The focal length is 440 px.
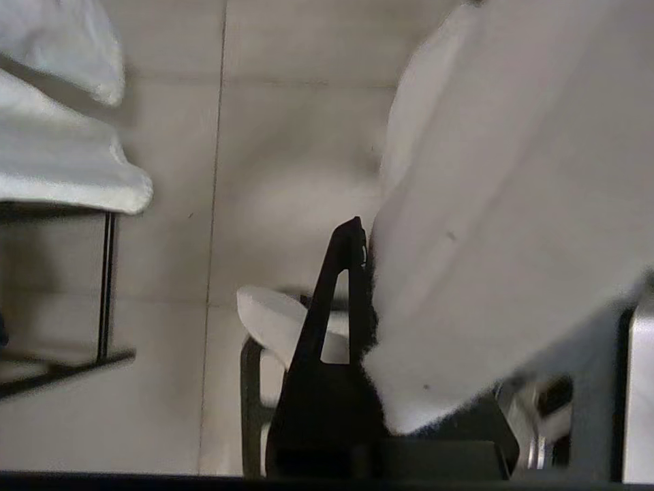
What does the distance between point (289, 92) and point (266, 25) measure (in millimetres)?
175

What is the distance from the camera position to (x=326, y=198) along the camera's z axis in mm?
1103

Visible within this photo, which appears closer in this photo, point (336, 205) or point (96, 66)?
point (96, 66)

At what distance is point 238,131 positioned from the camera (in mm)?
1104

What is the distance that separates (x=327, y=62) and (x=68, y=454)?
117.9cm

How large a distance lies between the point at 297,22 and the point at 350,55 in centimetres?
15.6

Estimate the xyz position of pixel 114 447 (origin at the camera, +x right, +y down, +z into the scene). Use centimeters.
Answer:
(-53.6, 50.9, 109.9)

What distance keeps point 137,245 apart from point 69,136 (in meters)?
0.572

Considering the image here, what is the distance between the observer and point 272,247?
1.101 metres

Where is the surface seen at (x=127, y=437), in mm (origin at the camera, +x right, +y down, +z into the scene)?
(-501, 483, 1098)

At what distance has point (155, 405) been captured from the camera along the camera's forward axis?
109.9 centimetres

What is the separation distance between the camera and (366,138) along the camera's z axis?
3.627ft

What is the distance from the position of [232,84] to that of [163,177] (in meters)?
0.288

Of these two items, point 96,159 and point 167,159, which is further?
point 167,159

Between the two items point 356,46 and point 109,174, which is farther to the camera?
point 356,46

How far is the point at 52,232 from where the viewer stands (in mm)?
1096

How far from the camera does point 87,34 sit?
583mm

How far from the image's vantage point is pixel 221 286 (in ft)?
3.611

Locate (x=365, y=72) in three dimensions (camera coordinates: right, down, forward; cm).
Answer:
(9.6, -43.1, 110.5)

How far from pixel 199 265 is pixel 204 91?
43.5cm

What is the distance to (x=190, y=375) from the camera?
43.27 inches
